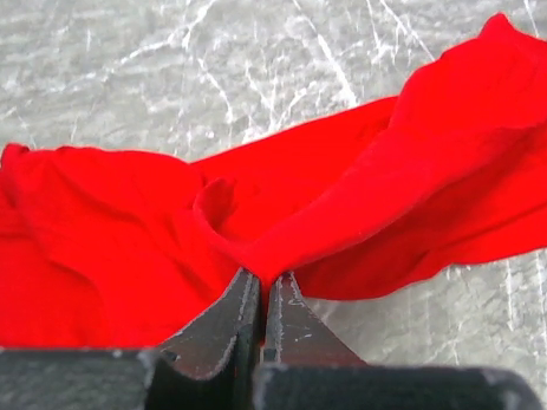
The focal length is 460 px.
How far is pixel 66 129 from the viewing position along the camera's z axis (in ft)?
1.374

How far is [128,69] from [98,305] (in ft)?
0.782

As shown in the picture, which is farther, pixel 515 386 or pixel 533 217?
pixel 533 217

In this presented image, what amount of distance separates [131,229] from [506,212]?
0.320 metres

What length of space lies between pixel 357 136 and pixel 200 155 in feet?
0.480

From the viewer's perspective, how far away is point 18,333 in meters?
0.325

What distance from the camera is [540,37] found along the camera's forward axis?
0.529m

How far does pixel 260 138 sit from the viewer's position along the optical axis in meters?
0.426

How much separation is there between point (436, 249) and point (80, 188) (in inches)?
11.46

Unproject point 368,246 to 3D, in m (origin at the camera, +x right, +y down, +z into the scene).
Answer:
(0.076, 0.033, 0.370)

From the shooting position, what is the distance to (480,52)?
460 millimetres

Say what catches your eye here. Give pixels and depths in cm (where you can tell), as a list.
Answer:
- cloth (262, 274): 12.9 cm
- shirt (421, 168)

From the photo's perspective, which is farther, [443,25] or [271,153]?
[443,25]

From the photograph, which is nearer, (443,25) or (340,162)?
(340,162)

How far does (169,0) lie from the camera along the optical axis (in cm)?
50.4

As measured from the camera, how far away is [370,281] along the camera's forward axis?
0.368 m

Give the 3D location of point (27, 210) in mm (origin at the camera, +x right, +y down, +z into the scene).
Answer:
(-186, 5, 354)

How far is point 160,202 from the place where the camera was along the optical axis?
374 mm
